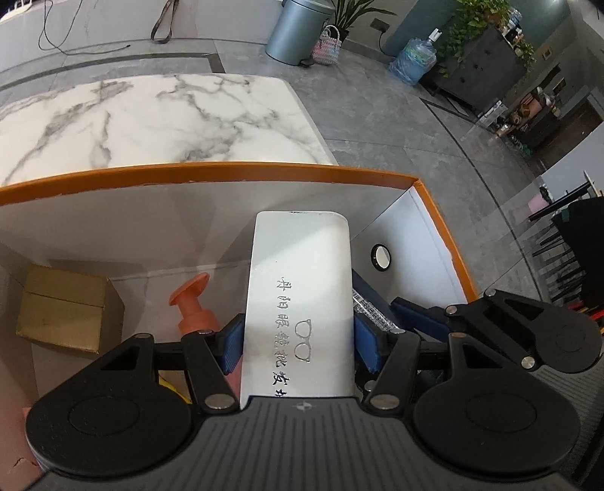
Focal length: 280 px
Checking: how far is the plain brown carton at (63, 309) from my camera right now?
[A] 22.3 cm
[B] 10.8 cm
[B]

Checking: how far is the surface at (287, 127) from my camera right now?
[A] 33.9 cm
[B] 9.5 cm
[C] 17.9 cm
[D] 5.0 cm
[A]

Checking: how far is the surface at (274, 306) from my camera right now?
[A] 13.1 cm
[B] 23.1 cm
[A]

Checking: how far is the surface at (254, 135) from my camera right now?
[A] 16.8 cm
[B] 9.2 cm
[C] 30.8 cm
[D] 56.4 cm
[C]

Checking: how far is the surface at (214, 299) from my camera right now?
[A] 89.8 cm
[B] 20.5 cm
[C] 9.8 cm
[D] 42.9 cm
[B]

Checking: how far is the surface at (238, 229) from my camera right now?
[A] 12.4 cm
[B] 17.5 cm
[B]

